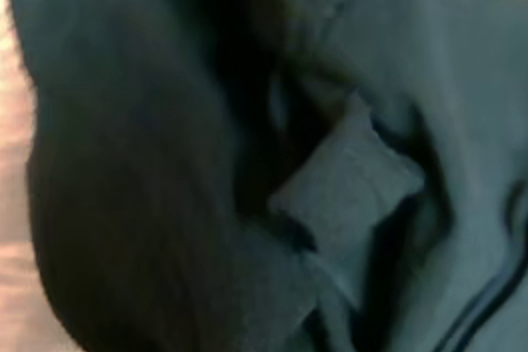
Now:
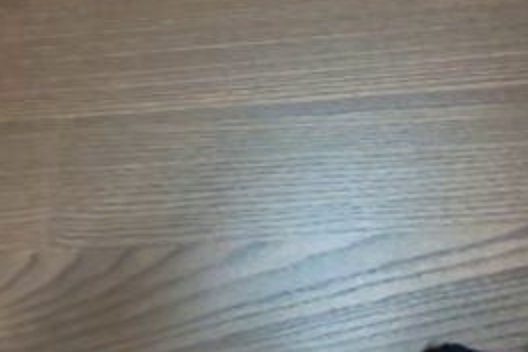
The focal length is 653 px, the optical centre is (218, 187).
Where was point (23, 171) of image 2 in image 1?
out of view
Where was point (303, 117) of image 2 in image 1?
out of view
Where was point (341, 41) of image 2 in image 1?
out of view
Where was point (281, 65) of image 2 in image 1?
out of view
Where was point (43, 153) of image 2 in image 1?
out of view
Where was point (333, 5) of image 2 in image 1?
out of view
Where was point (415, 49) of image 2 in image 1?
out of view
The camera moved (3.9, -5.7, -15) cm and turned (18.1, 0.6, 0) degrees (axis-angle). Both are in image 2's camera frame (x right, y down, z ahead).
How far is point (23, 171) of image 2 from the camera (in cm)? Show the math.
Match in image 1: out of view, so can't triangulate
Estimated depth ≈ 43.2 cm
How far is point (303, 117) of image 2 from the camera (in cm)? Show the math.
Match in image 1: out of view, so can't triangulate
Estimated depth ≈ 43.8 cm
